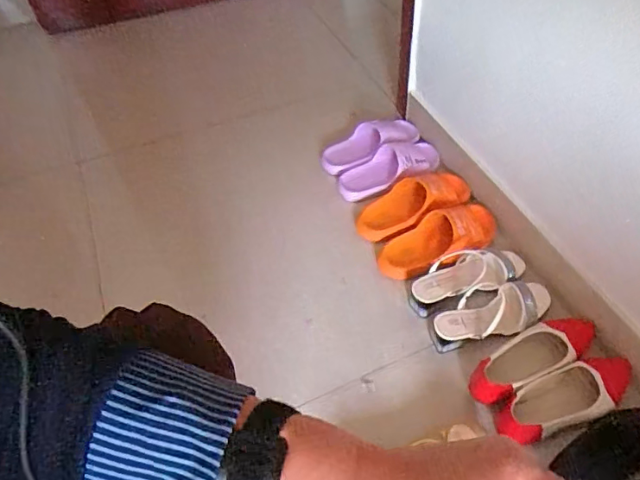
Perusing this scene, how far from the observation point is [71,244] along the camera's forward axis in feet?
4.308

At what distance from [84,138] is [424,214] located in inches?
32.70

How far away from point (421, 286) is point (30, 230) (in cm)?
95.5

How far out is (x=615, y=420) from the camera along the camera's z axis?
75.0cm

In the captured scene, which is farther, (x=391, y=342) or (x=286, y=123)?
(x=286, y=123)

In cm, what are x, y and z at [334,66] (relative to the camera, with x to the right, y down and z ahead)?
(4.1, -46.7, 138.0)

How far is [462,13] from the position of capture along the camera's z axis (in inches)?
39.19

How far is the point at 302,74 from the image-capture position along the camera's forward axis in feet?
4.542

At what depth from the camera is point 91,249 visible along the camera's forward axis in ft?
4.350

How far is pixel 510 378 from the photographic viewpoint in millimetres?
782

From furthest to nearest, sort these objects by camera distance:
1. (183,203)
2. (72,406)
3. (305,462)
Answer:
1. (183,203)
2. (72,406)
3. (305,462)

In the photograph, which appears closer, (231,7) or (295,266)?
(295,266)

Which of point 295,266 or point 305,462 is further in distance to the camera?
point 295,266

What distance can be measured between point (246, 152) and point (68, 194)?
1.489 ft

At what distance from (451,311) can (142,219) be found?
846mm

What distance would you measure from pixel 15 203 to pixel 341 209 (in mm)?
780

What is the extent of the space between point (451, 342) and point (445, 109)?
1.851ft

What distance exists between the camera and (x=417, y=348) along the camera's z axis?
35.04 inches

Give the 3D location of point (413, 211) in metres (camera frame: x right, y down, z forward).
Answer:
(0.188, -0.058, 1.020)

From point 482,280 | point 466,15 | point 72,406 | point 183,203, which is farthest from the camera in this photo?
point 183,203

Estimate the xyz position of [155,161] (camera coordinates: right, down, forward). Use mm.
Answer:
(-407, -195, 1301)

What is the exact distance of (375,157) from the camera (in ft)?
3.687

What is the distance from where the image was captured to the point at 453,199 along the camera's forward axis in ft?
3.408
